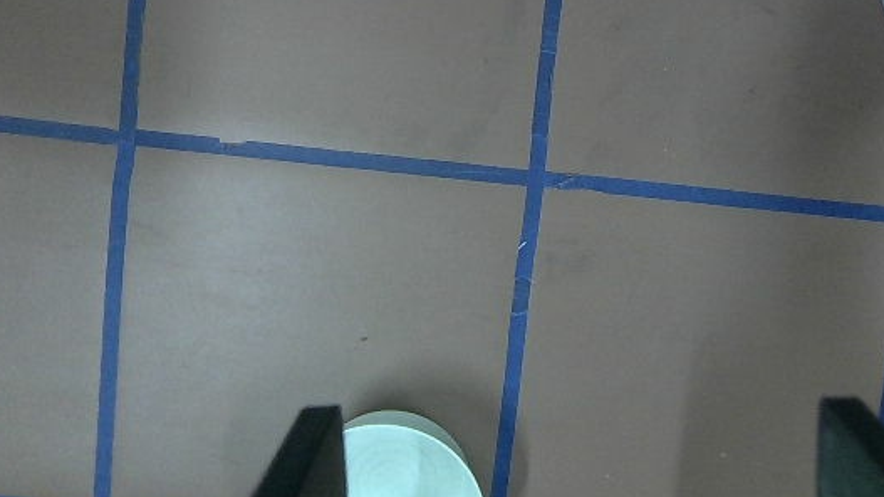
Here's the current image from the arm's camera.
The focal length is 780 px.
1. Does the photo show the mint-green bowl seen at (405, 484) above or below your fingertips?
below
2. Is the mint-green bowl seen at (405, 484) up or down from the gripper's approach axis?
down
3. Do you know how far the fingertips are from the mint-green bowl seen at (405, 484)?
37.3 centimetres
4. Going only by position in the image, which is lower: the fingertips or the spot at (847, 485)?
the spot at (847, 485)
